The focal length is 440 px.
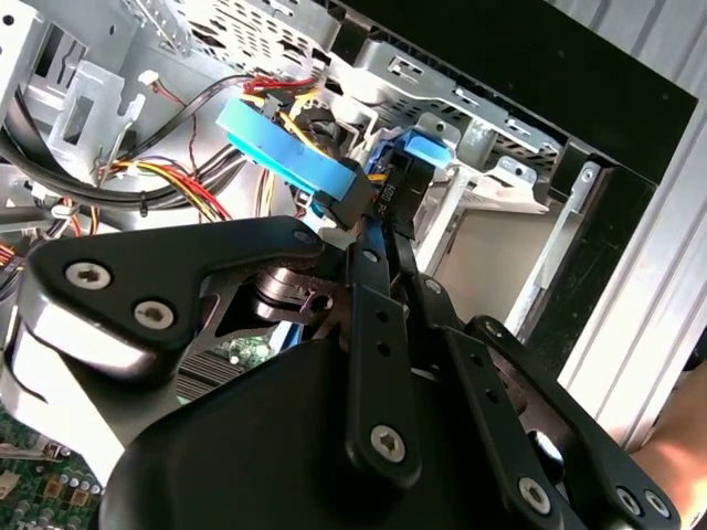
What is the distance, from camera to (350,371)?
75 mm

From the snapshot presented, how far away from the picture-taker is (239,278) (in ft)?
0.312

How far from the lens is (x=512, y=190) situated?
0.186 meters

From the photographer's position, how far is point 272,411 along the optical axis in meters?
0.069

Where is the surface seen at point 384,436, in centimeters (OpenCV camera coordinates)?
(0.5, 2.6, 6.5)

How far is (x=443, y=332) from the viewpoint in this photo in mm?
102

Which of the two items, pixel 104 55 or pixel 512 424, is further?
pixel 104 55

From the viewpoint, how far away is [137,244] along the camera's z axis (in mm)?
80

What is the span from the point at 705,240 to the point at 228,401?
44.5cm

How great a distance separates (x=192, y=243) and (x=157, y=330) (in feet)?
0.086

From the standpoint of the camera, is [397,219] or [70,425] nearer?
[70,425]

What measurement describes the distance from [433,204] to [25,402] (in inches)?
5.72

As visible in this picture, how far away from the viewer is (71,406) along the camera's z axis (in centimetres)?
6.7

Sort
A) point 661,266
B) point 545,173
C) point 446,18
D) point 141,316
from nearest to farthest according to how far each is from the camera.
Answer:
point 141,316 → point 446,18 → point 545,173 → point 661,266

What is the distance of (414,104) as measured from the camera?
7.24 inches

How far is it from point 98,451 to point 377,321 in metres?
0.053

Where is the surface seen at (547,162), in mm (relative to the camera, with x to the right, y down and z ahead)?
(75, -38, 167)

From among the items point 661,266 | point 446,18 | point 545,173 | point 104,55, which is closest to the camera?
point 446,18

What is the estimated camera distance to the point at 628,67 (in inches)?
6.10

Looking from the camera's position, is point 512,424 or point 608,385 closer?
point 512,424

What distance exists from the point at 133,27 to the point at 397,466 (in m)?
0.312

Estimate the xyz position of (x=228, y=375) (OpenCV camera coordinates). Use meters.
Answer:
(-0.087, 0.079, 0.306)

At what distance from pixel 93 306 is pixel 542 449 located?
98 mm
